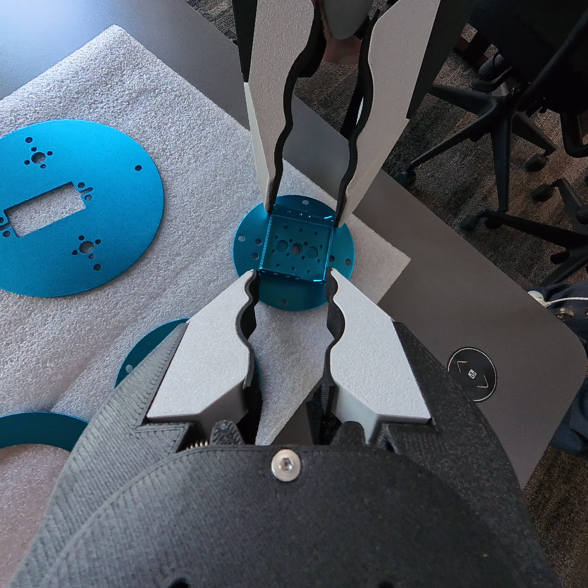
Tell me the distance from the camera to the spot at pixel (363, 141).
Answer: Roughly 12.6 cm.
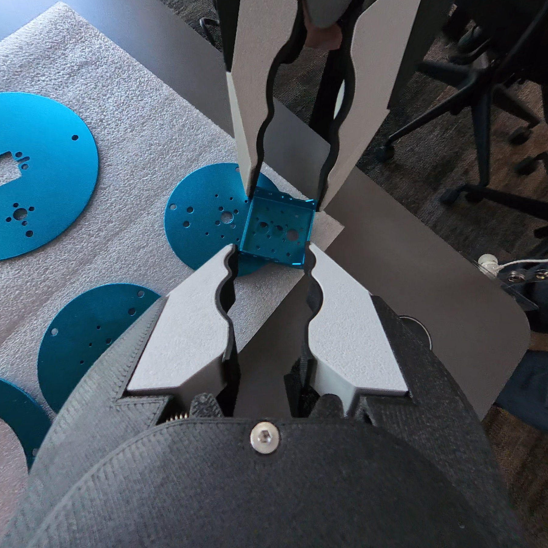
Tell me the distance from the camera to the spot at pixel (4, 120).
Answer: Roughly 16.1 cm.
